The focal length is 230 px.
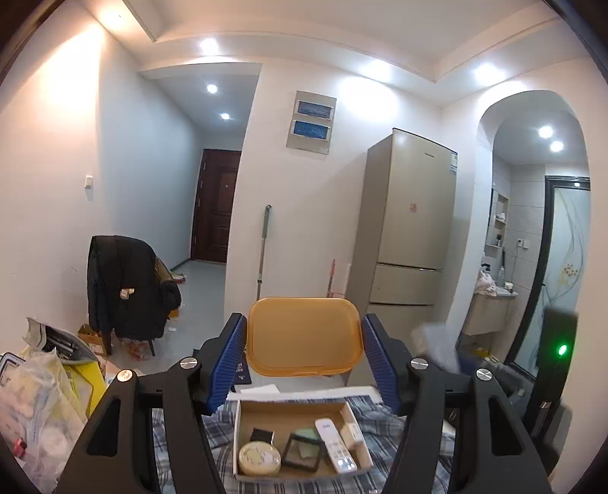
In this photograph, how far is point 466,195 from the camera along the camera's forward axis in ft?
4.794

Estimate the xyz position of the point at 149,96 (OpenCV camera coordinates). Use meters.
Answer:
(-1.664, -1.728, 1.658)

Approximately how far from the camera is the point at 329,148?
1.631 m

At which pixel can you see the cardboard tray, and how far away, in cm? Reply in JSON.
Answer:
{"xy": [292, 412], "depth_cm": 42.9}

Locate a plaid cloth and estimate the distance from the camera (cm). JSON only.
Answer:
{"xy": [384, 414], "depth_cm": 43.4}

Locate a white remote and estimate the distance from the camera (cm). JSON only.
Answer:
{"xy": [336, 445], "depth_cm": 34.1}

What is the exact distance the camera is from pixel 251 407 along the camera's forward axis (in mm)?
412

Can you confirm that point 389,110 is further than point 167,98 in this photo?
No

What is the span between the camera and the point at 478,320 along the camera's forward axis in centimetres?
160.0

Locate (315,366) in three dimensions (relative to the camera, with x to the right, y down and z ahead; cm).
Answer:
(0.6, 5.4, 10.7)

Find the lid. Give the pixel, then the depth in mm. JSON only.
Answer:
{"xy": [303, 336], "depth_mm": 112}

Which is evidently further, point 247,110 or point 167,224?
point 167,224

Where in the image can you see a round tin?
(259, 458)

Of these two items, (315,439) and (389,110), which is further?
(389,110)

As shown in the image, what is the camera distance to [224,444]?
0.317 metres

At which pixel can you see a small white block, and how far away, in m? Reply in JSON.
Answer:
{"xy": [351, 433], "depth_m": 0.350}

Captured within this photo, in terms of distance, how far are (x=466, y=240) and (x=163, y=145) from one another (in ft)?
11.240

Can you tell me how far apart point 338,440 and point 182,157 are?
3831 millimetres

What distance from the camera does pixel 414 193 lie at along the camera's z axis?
4.106 feet

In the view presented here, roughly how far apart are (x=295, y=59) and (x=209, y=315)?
2.596m

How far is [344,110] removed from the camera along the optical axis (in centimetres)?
158.2

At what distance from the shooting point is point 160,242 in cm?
282.8

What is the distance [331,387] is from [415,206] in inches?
52.73
